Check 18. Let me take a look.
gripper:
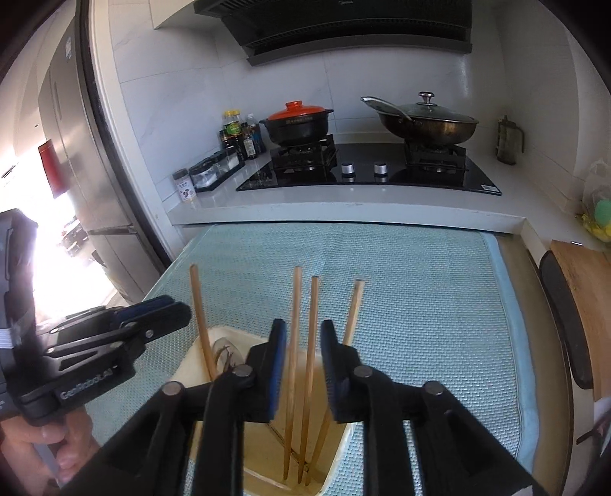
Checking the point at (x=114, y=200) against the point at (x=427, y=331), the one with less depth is the point at (x=427, y=331).
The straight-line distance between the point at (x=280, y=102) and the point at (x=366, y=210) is 29 inches.
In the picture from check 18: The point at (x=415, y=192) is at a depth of 18 inches.
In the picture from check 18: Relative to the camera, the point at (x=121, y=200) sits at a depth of 24 inches.
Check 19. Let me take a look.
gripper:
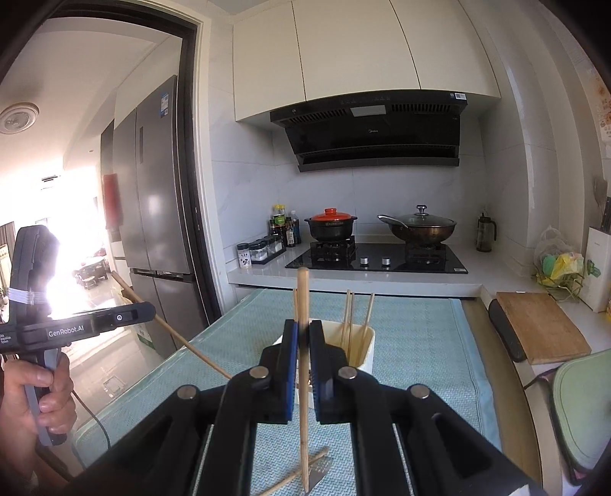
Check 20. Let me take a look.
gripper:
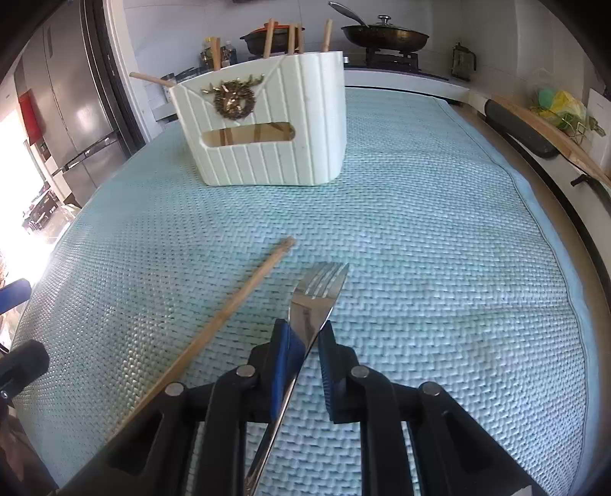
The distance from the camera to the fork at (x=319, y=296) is 5 inches.
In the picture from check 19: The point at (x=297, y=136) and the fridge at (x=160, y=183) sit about 29 inches from each other.
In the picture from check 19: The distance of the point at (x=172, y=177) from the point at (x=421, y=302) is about 45 inches.
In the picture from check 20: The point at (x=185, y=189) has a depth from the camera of 10 inches.
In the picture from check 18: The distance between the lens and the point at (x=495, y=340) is 9 inches.
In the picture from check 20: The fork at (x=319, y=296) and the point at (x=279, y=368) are 2 inches apart.
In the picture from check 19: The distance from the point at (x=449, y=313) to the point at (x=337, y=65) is 41 inches.
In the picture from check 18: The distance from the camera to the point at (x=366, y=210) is 19 inches.
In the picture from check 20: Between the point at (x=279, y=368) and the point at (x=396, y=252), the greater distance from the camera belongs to the point at (x=396, y=252).
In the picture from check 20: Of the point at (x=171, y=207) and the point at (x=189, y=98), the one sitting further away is the point at (x=171, y=207).
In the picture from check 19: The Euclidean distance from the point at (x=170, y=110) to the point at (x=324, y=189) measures 37 inches.
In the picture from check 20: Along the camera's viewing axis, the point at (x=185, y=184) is 10 inches out.
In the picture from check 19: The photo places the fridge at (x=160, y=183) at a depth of 37 inches.
